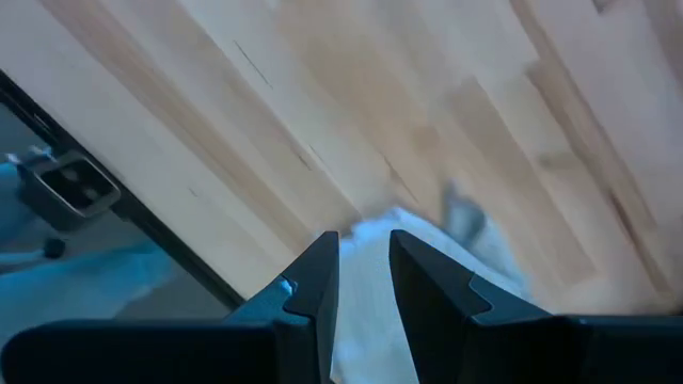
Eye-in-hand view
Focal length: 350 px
So which is further, the spot at pixel (603, 124) or the spot at pixel (361, 342)?
(A) the spot at pixel (603, 124)
(B) the spot at pixel (361, 342)
Answer:
(B) the spot at pixel (361, 342)
Say which is nearer to the lens: the spot at pixel (299, 266) or the spot at pixel (49, 134).
(A) the spot at pixel (299, 266)
(B) the spot at pixel (49, 134)
Answer:
(A) the spot at pixel (299, 266)
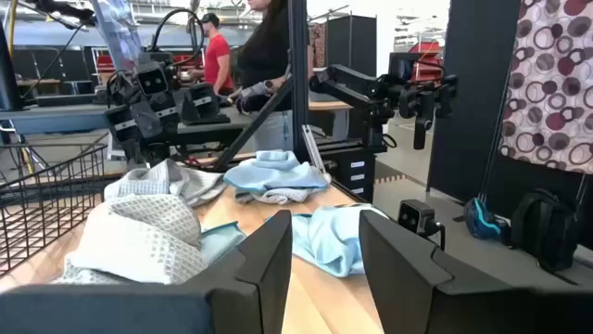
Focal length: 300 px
So which is further, the spot at pixel (129, 168) or the spot at pixel (449, 216)?
(A) the spot at pixel (449, 216)
(B) the spot at pixel (129, 168)
Answer:
(A) the spot at pixel (449, 216)
Say which is nearer to the lens: the spot at pixel (215, 174) or the spot at pixel (61, 224).
(A) the spot at pixel (61, 224)
(B) the spot at pixel (215, 174)
Answer:
(A) the spot at pixel (61, 224)
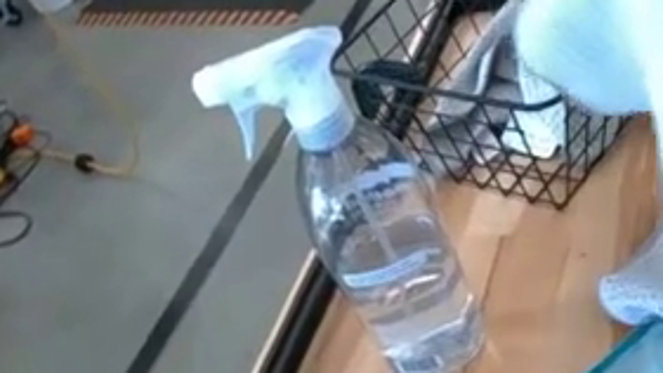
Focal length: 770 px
So which is further, the spot at pixel (88, 201) or the spot at pixel (24, 154)?
(A) the spot at pixel (24, 154)
(B) the spot at pixel (88, 201)
Answer:
(A) the spot at pixel (24, 154)
Say which is nearer to the lens: the spot at pixel (173, 315) or the spot at pixel (430, 22).
(A) the spot at pixel (430, 22)
(B) the spot at pixel (173, 315)
Answer:
(A) the spot at pixel (430, 22)
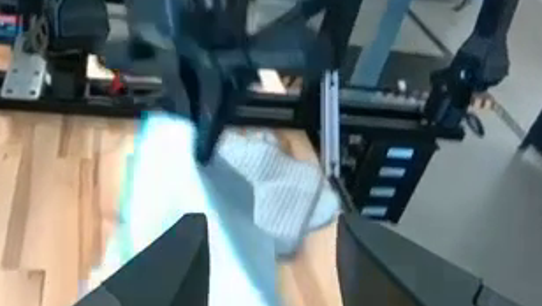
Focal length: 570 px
So which is further, the spot at pixel (183, 145) or the spot at pixel (497, 53)?
(A) the spot at pixel (183, 145)
(B) the spot at pixel (497, 53)
Answer:
(B) the spot at pixel (497, 53)
Say which is nearer to the lens: the spot at pixel (18, 155) or the spot at pixel (326, 129).
(A) the spot at pixel (326, 129)
(B) the spot at pixel (18, 155)
Answer:
(B) the spot at pixel (18, 155)
